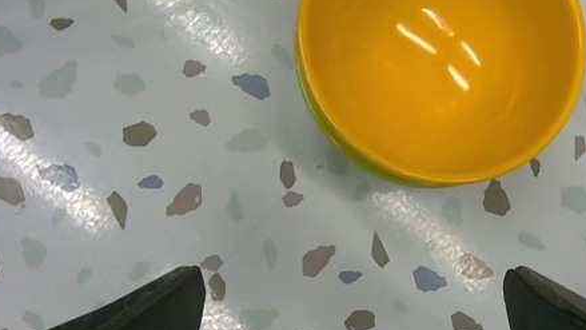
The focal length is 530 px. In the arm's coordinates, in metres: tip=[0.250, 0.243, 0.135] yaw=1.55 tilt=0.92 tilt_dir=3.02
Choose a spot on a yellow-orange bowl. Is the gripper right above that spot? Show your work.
Yellow-orange bowl: pixel (442, 42)
Going straight down, the gripper lands at: (322, 260)
Offset right in the image: about 0.052 m
Offset up in the image: about 0.101 m
Image right, in the arm's axes = (cos(yaw), sin(yaw)) = (cos(1.55), sin(1.55)) = (0.021, 1.000)
Image up, in the arm's axes = (-sin(yaw), cos(yaw)) = (-1.000, 0.021)
Move = offset right * image right + offset up * image up = 0.052 * (0.021, 1.000) + 0.101 * (-1.000, 0.021) = (-0.100, 0.054) m
Goal = tip + move = (0.250, 0.243) + (-0.100, 0.054) = (0.150, 0.297) m
Distance to move = sqrt((-0.100)^2 + 0.054^2) = 0.114 m
Lined up (within 0.02 m)? 0.114 >= 0.02, so no
